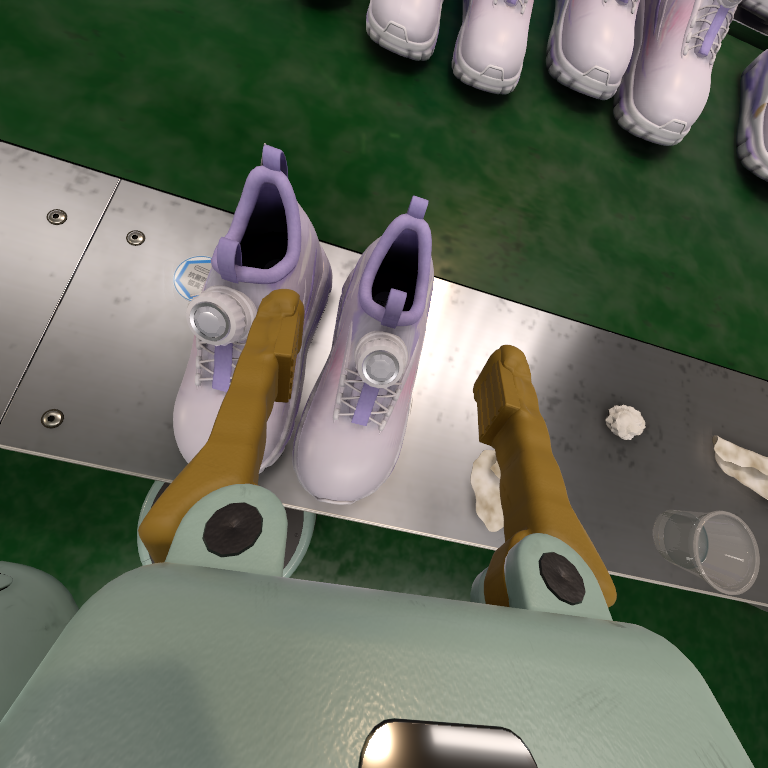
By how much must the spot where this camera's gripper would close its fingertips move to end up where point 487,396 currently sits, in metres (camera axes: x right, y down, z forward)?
(0.038, 0.021, -0.010)

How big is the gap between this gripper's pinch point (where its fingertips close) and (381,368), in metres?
0.04

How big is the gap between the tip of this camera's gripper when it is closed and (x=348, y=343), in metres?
0.08

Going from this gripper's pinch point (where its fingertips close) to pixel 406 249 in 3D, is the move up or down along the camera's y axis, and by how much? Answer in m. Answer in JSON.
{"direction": "up", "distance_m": 0.091}

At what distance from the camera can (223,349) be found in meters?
0.19

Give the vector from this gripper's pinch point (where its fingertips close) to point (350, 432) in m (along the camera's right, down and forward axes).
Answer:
(-0.029, 0.051, 0.082)

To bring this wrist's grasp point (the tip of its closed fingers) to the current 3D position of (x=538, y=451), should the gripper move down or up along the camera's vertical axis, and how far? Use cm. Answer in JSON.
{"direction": "down", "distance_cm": 3.7}

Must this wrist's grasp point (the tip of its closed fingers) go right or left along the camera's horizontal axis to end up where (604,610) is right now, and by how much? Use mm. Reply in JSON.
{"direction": "right", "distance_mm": 37}

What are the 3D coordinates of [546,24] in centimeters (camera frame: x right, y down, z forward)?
(22.4, -49.5, 41.4)

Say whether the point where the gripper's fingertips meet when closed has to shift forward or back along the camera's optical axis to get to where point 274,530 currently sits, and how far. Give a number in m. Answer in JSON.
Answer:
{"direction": "back", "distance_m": 0.081}

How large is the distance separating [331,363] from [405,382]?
0.188 ft

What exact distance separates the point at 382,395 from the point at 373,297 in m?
0.10

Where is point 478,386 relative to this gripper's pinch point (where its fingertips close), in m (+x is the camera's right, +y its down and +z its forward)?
(0.038, 0.017, 0.003)

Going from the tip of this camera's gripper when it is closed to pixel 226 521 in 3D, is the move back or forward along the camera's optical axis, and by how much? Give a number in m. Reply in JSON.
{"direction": "back", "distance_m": 0.082}

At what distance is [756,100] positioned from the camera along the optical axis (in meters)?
0.43

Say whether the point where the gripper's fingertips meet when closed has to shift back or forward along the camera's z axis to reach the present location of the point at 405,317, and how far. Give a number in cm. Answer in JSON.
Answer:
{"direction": "forward", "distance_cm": 4.8}

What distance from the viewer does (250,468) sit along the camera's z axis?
0.217 ft

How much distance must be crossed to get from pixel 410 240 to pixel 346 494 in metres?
0.19

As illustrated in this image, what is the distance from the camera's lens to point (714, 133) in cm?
43.3

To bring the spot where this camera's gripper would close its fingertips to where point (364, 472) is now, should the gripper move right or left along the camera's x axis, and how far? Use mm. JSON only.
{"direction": "left", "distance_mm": 20}
